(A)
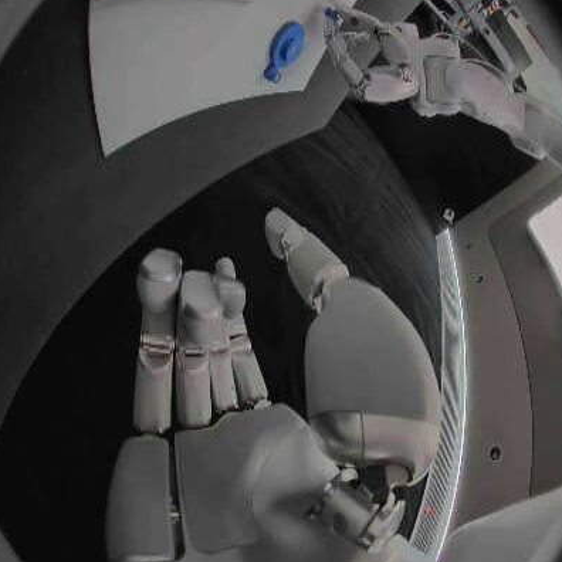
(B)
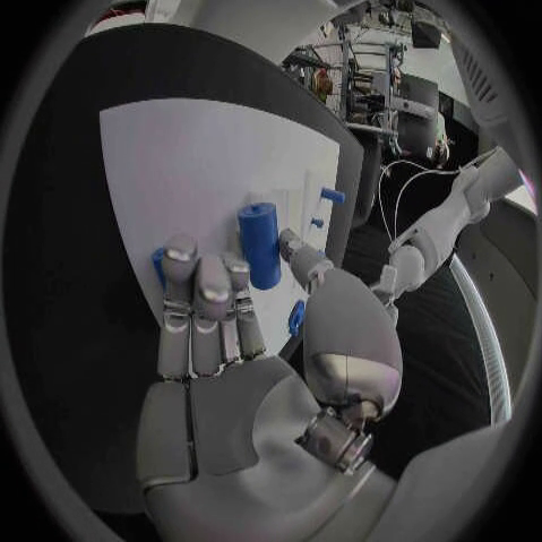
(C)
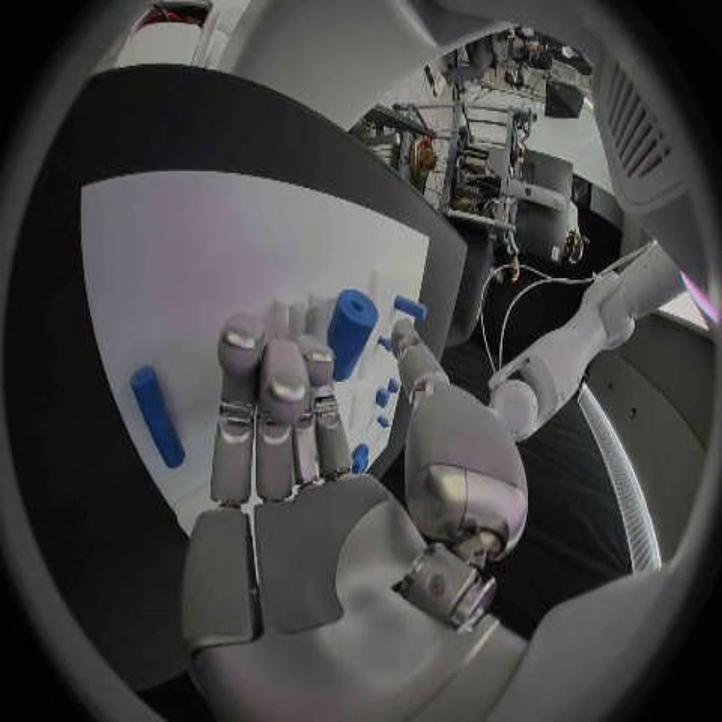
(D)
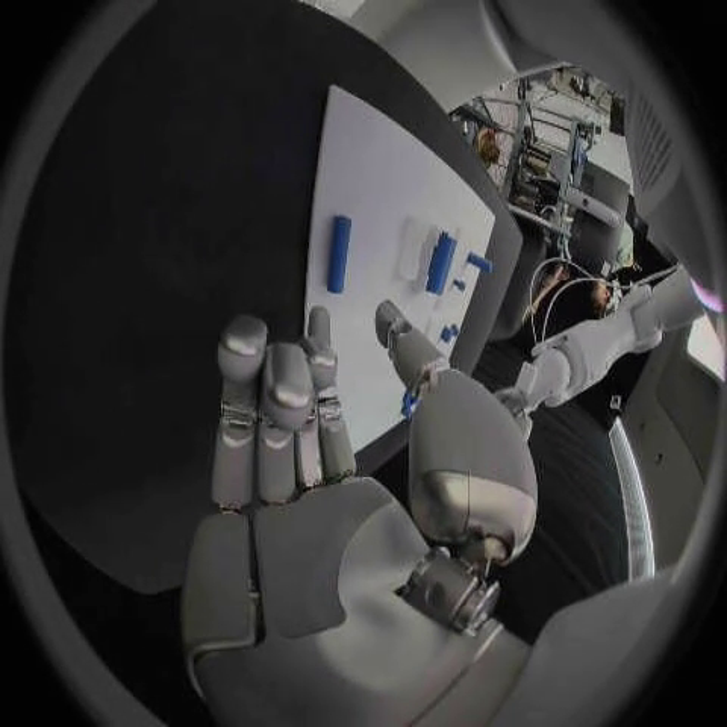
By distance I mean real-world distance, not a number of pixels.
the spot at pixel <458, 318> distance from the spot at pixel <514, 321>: 1.28 metres
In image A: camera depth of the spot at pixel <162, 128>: 0.17 metres
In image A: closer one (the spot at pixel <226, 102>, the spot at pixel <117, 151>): the spot at pixel <117, 151>
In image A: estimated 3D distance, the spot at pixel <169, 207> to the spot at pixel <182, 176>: 0.05 metres
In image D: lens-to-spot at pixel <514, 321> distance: 1.24 metres
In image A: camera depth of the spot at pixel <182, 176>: 0.27 metres
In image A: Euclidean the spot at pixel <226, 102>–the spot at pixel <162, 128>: 0.10 metres
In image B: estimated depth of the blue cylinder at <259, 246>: 0.13 metres
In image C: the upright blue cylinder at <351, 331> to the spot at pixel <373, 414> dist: 0.21 metres
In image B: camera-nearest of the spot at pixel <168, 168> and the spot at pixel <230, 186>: the spot at pixel <168, 168>
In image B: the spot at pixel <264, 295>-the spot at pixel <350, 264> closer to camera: the spot at pixel <264, 295>
